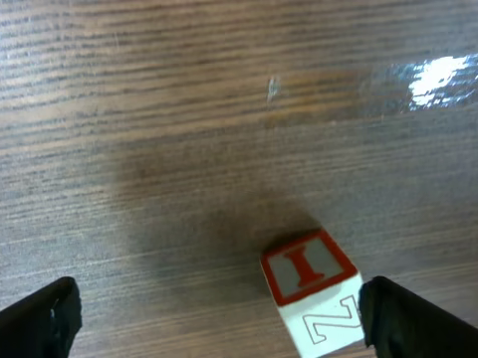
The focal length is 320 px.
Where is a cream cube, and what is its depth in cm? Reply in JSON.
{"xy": [312, 274], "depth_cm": 11.3}
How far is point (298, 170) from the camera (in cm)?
12.0
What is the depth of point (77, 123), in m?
0.105
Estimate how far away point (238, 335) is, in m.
0.149
